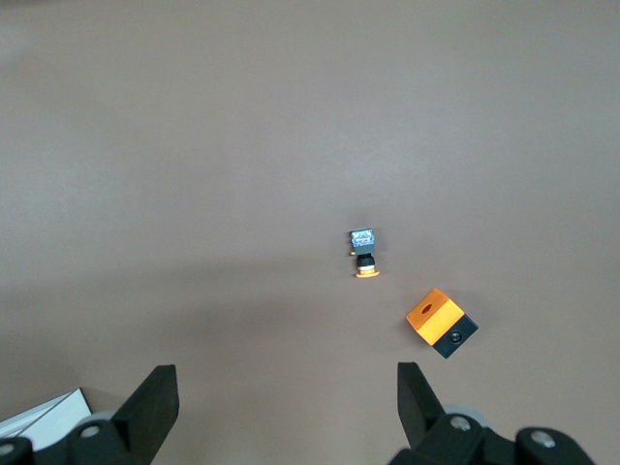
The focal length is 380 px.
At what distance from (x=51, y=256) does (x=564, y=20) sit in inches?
36.38

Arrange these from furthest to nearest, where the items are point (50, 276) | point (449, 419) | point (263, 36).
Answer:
point (50, 276)
point (263, 36)
point (449, 419)

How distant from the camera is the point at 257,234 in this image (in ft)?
2.064

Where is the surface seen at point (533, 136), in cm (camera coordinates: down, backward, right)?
(-15.9, -60.4, 35.9)

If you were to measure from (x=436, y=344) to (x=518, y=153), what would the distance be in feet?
1.103

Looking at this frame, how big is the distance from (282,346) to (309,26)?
52.9cm

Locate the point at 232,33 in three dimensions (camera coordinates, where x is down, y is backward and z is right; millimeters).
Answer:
(-322, -598, -128)

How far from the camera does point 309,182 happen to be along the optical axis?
0.619 meters

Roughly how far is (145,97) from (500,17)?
58.3 centimetres

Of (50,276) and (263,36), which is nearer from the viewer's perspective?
(263,36)

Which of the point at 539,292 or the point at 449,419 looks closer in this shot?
the point at 449,419

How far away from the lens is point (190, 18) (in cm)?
59.7

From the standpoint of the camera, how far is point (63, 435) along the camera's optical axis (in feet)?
1.912

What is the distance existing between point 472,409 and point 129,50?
2.746 ft

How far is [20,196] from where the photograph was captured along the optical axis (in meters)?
0.630

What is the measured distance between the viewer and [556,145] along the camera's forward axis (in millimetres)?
604

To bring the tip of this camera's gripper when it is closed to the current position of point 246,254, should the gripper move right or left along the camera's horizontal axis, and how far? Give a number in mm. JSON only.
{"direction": "left", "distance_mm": 100}

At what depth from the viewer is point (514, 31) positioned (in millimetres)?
588

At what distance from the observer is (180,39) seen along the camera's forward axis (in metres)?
0.601

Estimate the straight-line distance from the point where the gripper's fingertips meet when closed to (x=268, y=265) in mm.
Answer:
474

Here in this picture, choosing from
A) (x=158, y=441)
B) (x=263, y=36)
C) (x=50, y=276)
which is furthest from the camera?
(x=50, y=276)

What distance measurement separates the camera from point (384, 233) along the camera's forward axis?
0.625m

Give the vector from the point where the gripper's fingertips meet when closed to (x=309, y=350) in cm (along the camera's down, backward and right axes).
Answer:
(14.0, -48.1, 0.6)

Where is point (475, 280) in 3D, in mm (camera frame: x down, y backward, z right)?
(78, -628, 274)

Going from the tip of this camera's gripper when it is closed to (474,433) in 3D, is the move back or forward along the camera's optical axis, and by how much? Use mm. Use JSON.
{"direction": "back", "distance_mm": 64}

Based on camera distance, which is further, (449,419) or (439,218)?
(439,218)

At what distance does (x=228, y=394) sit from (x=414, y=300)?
362 mm
